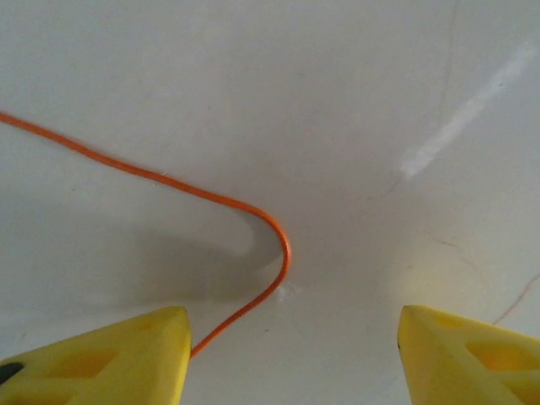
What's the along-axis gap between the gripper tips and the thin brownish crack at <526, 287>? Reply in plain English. Counting only the direction the gripper points, the thin brownish crack at <526, 287> is ahead of the jaw tips by 1.1cm.
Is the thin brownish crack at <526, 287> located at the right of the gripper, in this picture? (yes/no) Yes
